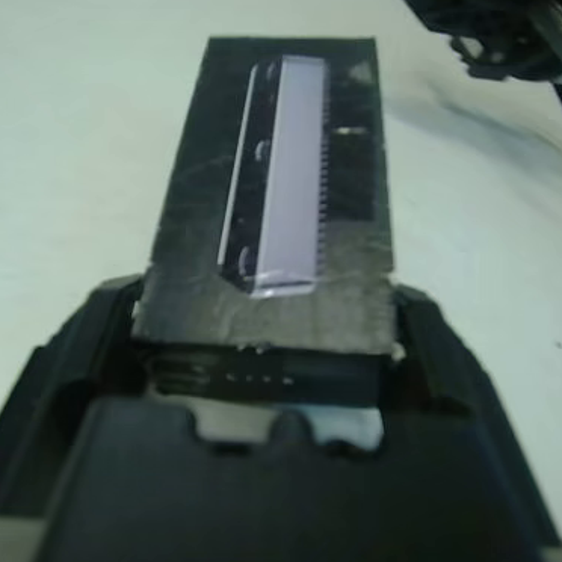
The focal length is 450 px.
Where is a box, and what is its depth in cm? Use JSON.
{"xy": [268, 301], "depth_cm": 9.5}
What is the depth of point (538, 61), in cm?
28.1
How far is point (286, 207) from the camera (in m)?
0.108
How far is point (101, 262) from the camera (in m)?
0.129
